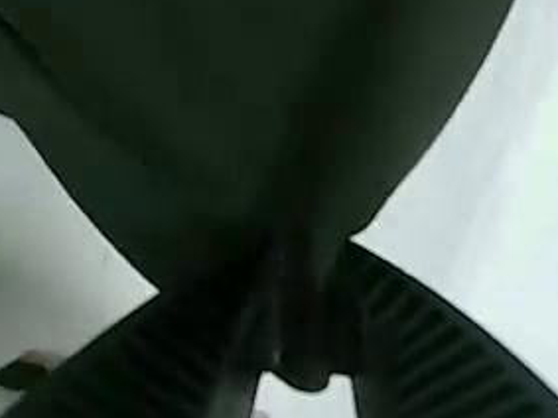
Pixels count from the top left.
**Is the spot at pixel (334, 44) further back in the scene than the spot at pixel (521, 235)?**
no

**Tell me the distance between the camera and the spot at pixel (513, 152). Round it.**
22 centimetres

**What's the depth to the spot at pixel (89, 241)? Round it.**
24 centimetres

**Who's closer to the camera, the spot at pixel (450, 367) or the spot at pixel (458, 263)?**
the spot at pixel (450, 367)

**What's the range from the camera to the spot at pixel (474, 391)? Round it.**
10 centimetres

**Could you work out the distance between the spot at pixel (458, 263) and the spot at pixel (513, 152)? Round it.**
3 centimetres

